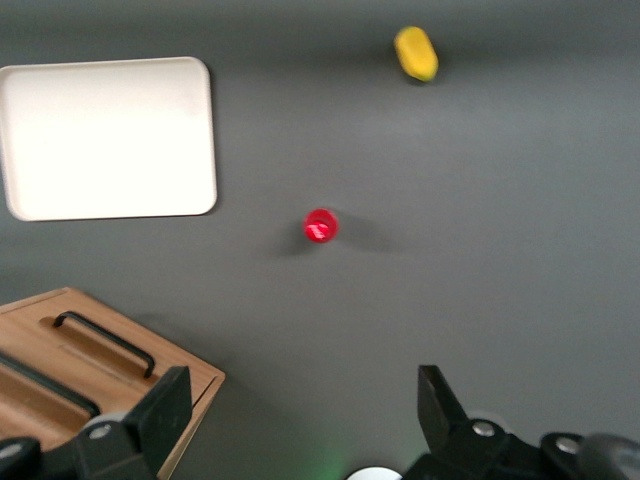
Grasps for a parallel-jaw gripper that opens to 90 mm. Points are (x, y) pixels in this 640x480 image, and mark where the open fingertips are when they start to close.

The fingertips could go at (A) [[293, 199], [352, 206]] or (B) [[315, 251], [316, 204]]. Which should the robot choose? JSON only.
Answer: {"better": "B", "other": "misses"}

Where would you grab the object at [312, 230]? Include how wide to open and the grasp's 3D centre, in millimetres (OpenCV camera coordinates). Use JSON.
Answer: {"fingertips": [[306, 212], [336, 242]], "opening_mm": 64, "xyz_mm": [-5, -20, 584]}

